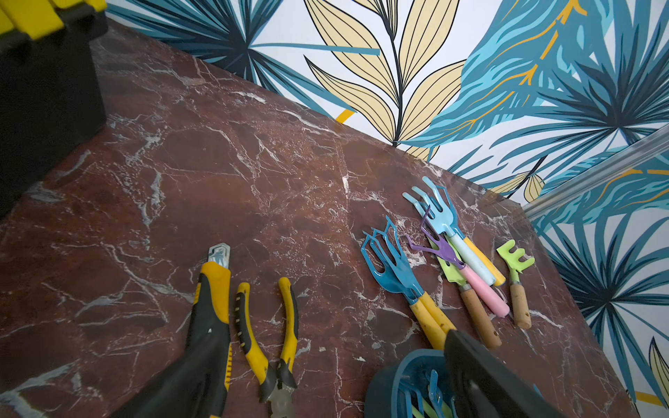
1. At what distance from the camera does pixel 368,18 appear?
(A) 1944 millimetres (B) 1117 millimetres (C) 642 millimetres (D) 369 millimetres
D
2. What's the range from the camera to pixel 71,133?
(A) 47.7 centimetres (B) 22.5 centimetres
B
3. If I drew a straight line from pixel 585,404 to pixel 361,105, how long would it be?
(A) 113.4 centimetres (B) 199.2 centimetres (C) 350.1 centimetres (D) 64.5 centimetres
D
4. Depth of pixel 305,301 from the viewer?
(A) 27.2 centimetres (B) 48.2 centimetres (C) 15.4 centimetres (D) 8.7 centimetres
A
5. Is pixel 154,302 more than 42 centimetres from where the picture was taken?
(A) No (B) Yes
A
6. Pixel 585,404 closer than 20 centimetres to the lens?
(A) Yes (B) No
B
